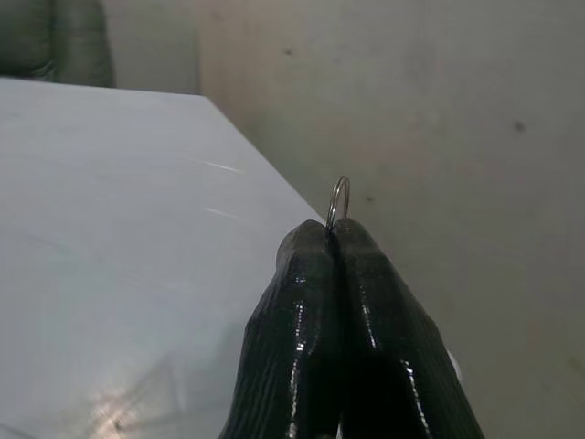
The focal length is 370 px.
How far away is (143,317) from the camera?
21.5cm

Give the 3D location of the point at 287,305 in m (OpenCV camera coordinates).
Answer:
(-0.001, 0.016, 0.062)

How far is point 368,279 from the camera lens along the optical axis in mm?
67

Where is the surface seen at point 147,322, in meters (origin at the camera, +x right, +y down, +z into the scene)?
(-0.083, 0.064, 0.213)

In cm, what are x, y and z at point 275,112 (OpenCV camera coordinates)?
(-4.0, -24.9, 91.4)

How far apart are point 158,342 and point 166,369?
1.9 cm

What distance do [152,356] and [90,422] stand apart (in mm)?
40

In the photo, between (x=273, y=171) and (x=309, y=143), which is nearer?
(x=273, y=171)

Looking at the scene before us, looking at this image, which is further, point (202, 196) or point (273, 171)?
point (273, 171)

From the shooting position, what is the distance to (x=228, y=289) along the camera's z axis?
0.813 feet

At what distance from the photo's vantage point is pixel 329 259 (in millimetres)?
75

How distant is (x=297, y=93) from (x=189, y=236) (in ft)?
2.022

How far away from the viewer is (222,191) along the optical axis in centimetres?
37.7

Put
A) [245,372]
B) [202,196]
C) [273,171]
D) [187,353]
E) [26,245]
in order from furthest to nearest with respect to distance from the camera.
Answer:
[273,171] > [202,196] > [26,245] > [187,353] > [245,372]

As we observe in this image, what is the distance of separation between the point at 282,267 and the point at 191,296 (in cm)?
17.9

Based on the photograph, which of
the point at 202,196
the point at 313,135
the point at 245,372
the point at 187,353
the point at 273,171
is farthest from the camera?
the point at 313,135

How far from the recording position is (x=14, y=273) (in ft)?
0.762

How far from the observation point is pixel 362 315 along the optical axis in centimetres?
6.2

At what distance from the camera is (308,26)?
31.22 inches

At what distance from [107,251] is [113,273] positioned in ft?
0.088

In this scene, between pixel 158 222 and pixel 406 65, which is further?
pixel 406 65

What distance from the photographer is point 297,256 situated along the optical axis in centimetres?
7.3

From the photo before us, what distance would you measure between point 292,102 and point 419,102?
1.349ft
